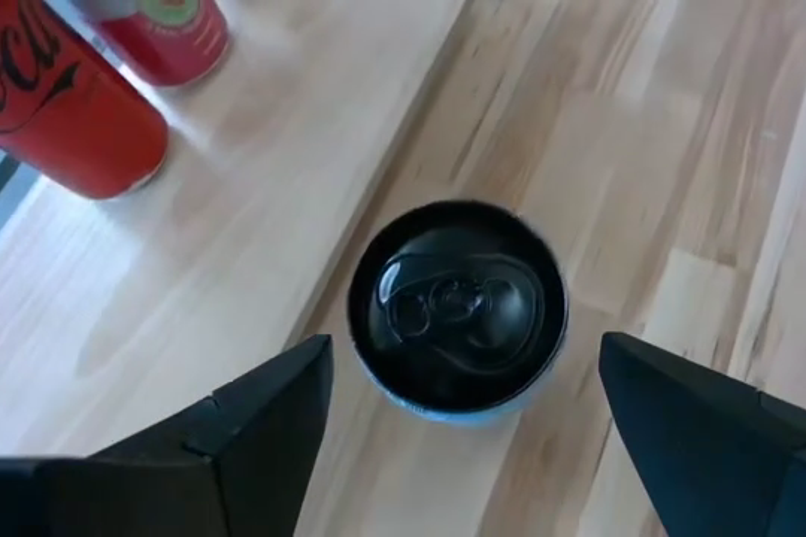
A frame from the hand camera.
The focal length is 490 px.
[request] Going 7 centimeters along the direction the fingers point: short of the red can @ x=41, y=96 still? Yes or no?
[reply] Yes.
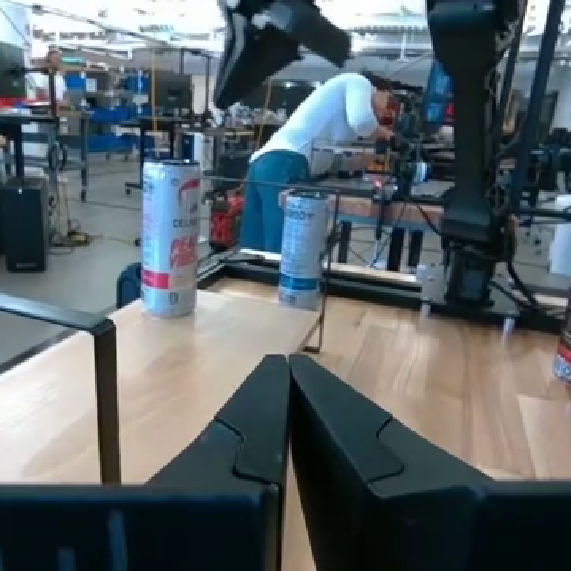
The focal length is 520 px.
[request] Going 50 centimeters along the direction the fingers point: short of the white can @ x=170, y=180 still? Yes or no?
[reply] No.
